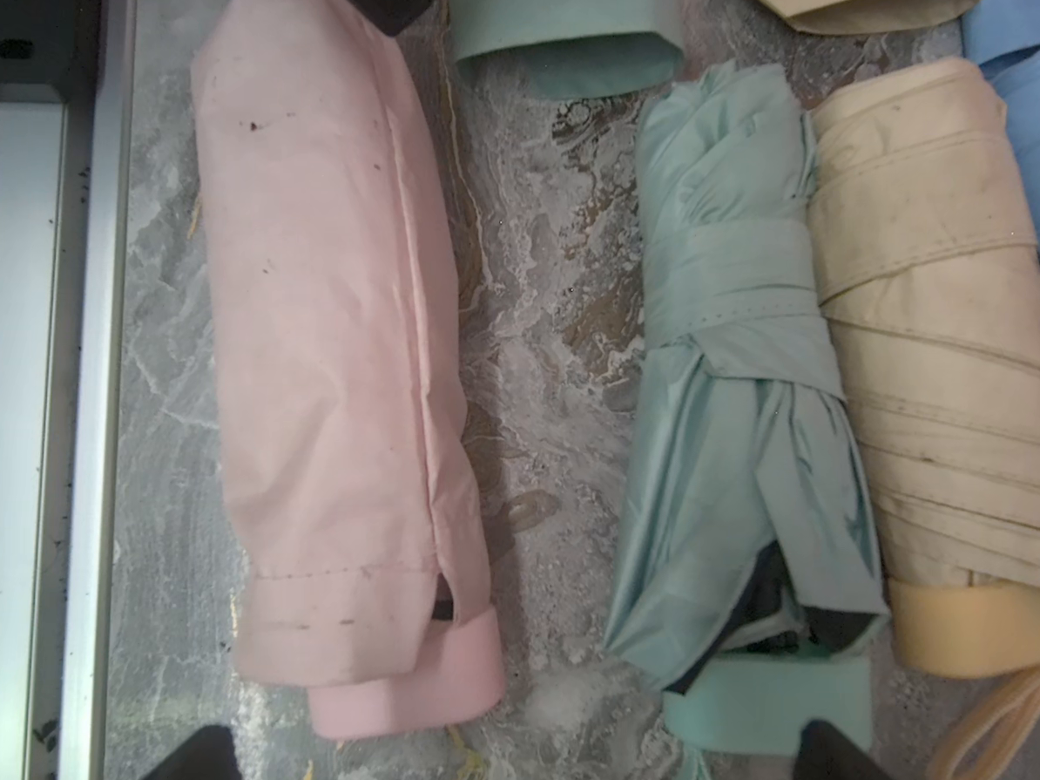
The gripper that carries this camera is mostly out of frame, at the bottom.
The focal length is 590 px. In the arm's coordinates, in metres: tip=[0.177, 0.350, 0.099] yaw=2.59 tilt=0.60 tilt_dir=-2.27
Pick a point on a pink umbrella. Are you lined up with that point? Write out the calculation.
Pink umbrella: pixel (421, 680)
Spot straight below the gripper: (486, 665)
Gap right in the picture ≈ -0.017 m
Gap up in the picture ≈ -0.003 m
Picture right, in the arm's axes = (cos(yaw), sin(yaw)) = (cos(2.59), sin(2.59)) = (-0.852, 0.524)
Picture up, in the arm's axes = (-sin(yaw), cos(yaw)) = (-0.524, -0.852)
Move = gap right * picture right + gap up * picture up = -0.017 * (-0.852, 0.524) + (-0.003) * (-0.524, -0.852) = (0.016, -0.006) m
Target = tip + move = (0.177, 0.350) + (0.016, -0.006) = (0.193, 0.344) m
Distance to move = sqrt(0.016^2 + (-0.006)^2) = 0.017 m
Lined up (within 0.02 m)? 0.017 < 0.02, so yes
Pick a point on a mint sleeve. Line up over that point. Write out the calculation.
Mint sleeve: pixel (558, 3)
Spot straight below the gripper: (486, 665)
Gap right in the picture ≈ 0.017 m
Gap up in the picture ≈ 0.168 m
Picture right, in the arm's axes = (cos(yaw), sin(yaw)) = (cos(2.59), sin(2.59)) = (-0.852, 0.524)
Picture up, in the arm's axes = (-sin(yaw), cos(yaw)) = (-0.524, -0.852)
Move = gap right * picture right + gap up * picture up = 0.017 * (-0.852, 0.524) + 0.168 * (-0.524, -0.852) = (-0.103, -0.134) m
Target = tip + move = (0.177, 0.350) + (-0.103, -0.134) = (0.074, 0.216) m
Distance to move = sqrt((-0.103)^2 + (-0.134)^2) = 0.169 m
Lined up before the move (within 0.02 m)? 0.169 >= 0.02, so no
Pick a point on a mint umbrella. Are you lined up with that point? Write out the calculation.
Mint umbrella: pixel (737, 419)
Spot straight below the gripper: (486, 665)
Gap right in the picture ≈ 0.060 m
Gap up in the picture ≈ 0.058 m
Picture right, in the arm's axes = (cos(yaw), sin(yaw)) = (cos(2.59), sin(2.59)) = (-0.852, 0.524)
Picture up, in the arm's axes = (-sin(yaw), cos(yaw)) = (-0.524, -0.852)
Move = gap right * picture right + gap up * picture up = 0.060 * (-0.852, 0.524) + 0.058 * (-0.524, -0.852) = (-0.082, -0.018) m
Target = tip + move = (0.177, 0.350) + (-0.082, -0.018) = (0.095, 0.332) m
Distance to move = sqrt((-0.082)^2 + (-0.018)^2) = 0.084 m
Lined up (within 0.02 m)? 0.084 >= 0.02, so no
